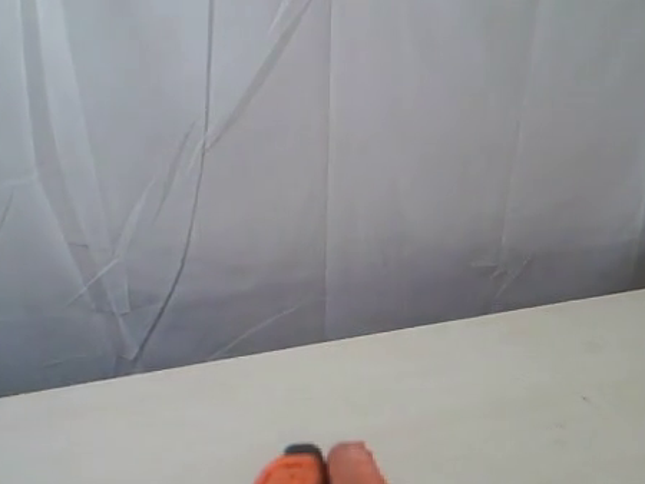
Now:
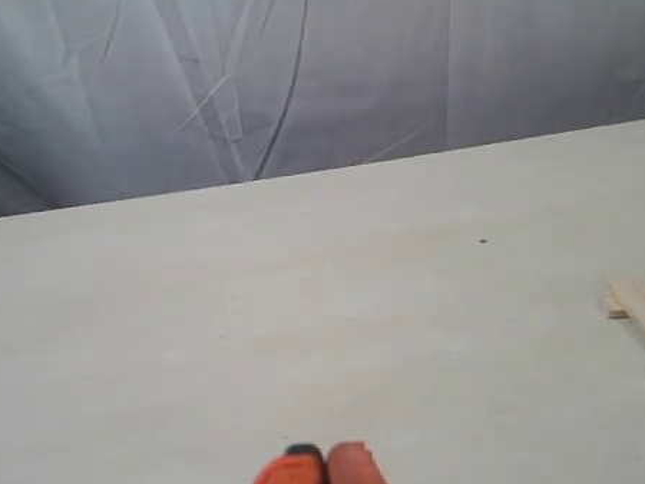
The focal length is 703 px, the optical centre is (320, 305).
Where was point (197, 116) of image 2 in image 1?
[84, 294]
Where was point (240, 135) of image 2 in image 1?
[127, 310]
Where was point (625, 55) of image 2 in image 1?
[480, 245]
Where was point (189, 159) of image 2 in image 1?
[75, 331]
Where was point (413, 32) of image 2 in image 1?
[295, 225]
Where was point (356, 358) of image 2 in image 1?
out of view
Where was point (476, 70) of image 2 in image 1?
[351, 256]
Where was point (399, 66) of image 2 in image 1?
[281, 252]
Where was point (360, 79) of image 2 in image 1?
[245, 263]
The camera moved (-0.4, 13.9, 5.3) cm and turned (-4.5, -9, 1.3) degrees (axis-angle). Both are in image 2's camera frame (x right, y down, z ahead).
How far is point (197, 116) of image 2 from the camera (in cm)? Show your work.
In image 1: (84, 294)
Lens distortion: small
Corrected for the turn = (84, 294) rotated by (4.5, 9, -1.3) degrees = (200, 244)
Parallax in y = 244 − 116 = 128 px
Pixels from centre = 244 − 305 = -61 px
Depth = (focal length × move down − pixels from centre × move ahead) / parallax = (703 × 13.9 − (-61) × 5.3) / 128 = (9771.7 − (-323.3)) / 128 = 10095 / 128 = 78.9 cm
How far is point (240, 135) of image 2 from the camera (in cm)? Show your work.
In image 1: (127, 310)
Lens distortion: small
Corrected for the turn = (127, 310) rotated by (4.5, 9, -1.3) degrees = (241, 258)
Parallax in y = 258 − 135 = 123 px
Pixels from centre = 258 − 305 = -47 px
Depth = (focal length × move down − pixels from centre × move ahead) / parallax = (703 × 13.9 − (-47) × 5.3) / 123 = (9771.7 − (-249.1)) / 123 = 10020.8 / 123 = 81.5 cm
